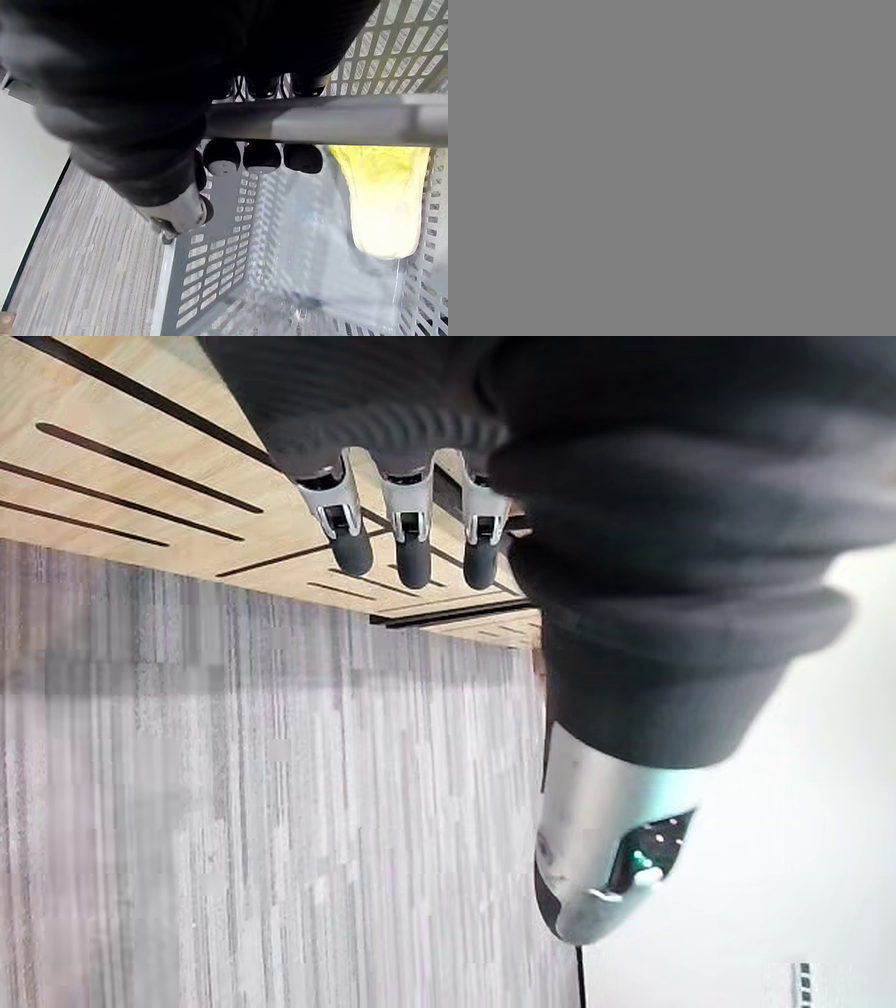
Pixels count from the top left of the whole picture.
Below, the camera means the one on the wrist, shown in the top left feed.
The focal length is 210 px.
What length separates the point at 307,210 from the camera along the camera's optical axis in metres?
0.32

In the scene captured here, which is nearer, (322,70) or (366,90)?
(322,70)

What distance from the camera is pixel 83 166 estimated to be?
63mm

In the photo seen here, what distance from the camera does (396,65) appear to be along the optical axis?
179mm

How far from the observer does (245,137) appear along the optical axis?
0.10 m

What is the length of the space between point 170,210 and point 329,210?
289 millimetres

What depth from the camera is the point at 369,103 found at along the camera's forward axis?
72 millimetres

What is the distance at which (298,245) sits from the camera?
0.32 m

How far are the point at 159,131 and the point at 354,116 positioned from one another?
66mm

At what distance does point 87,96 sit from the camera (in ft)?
0.15

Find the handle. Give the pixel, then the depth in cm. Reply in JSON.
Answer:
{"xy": [336, 119], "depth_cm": 7.5}

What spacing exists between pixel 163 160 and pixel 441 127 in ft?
0.29

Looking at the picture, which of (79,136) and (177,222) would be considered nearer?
(79,136)

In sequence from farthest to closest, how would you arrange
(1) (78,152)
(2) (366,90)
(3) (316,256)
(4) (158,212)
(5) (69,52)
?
(3) (316,256) > (2) (366,90) > (4) (158,212) > (1) (78,152) > (5) (69,52)

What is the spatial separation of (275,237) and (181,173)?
0.30 meters

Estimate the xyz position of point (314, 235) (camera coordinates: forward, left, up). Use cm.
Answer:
(31.1, -14.2, -8.7)

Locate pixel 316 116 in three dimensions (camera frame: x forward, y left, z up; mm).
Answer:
(78, -36, 22)

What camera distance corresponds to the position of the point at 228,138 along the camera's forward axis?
10.2 cm
